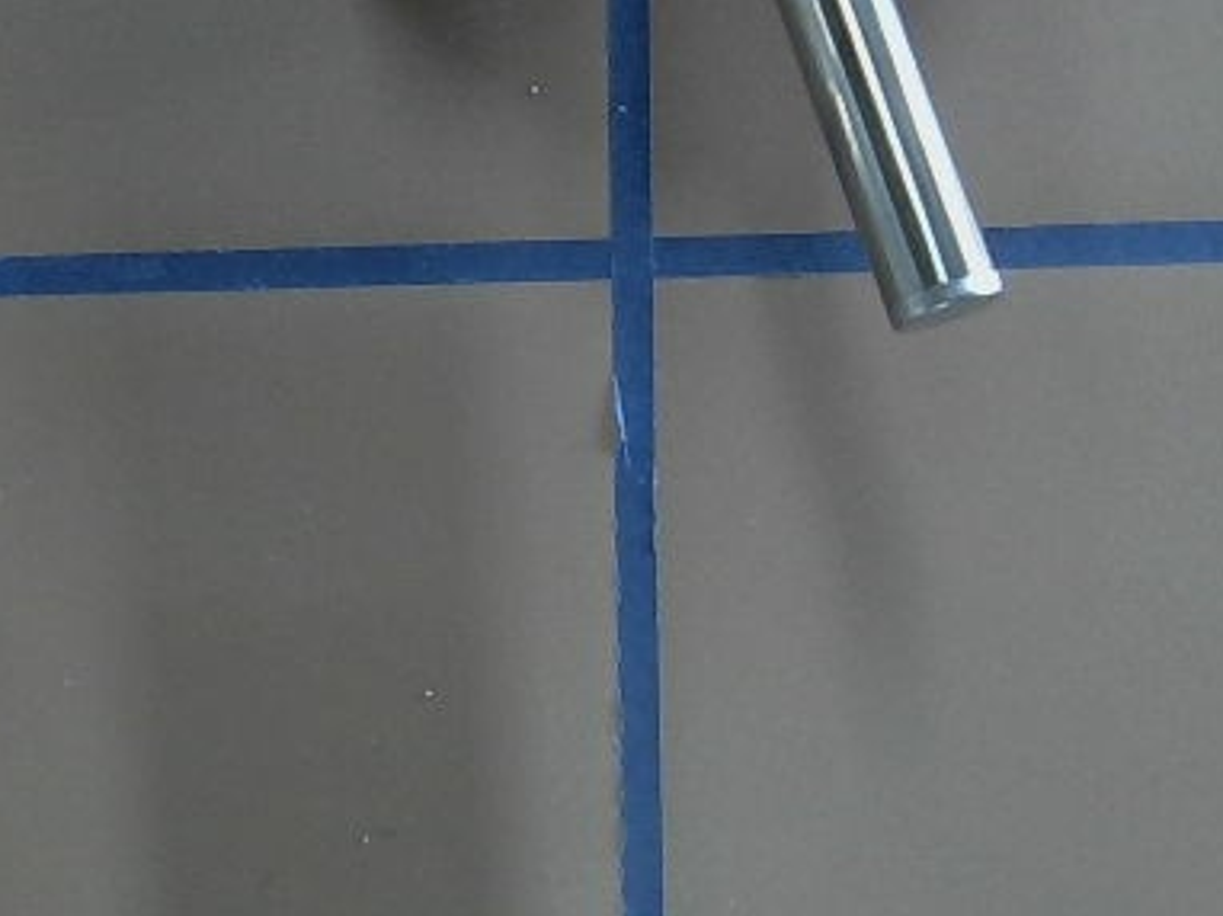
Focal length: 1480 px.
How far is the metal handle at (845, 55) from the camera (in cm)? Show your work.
Actual size: about 1.7 cm
Endpoints: (804, 71), (903, 35)
Apparent size = sqrt((903 - 804)^2 + (71 - 35)^2) = 105 px
Depth = focal length * actual size / apparent size = 1480 * 1.7 / 105 = 24.0 cm
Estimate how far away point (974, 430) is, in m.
0.35
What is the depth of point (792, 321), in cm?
35.2
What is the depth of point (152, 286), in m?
0.36
